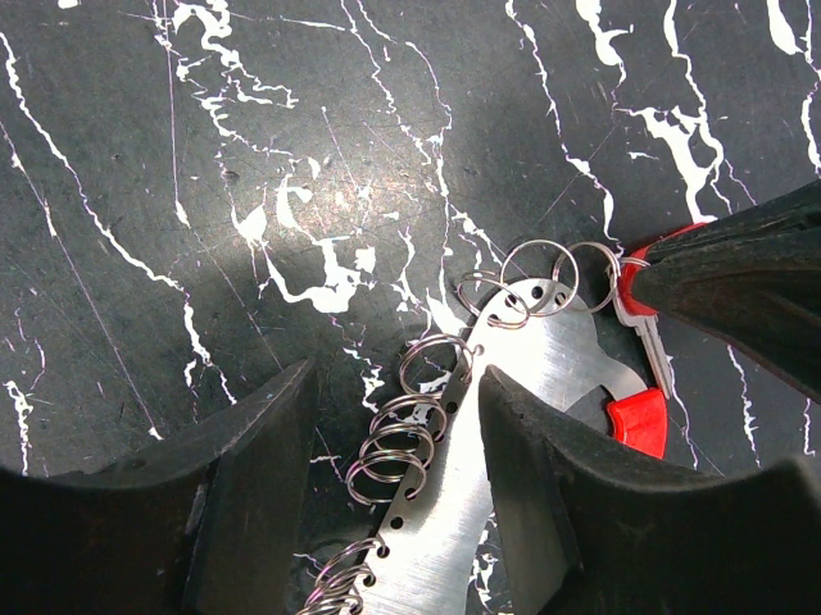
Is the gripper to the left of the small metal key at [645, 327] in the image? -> yes
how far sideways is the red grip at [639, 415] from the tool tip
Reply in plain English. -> The lateral move that lines the hand up with the red grip at [639, 415] is 8.3cm to the right.
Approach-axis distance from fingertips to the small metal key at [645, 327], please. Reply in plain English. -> Along the gripper's pointing direction, the small metal key at [645, 327] lies ahead of the fingertips by 2.5cm.
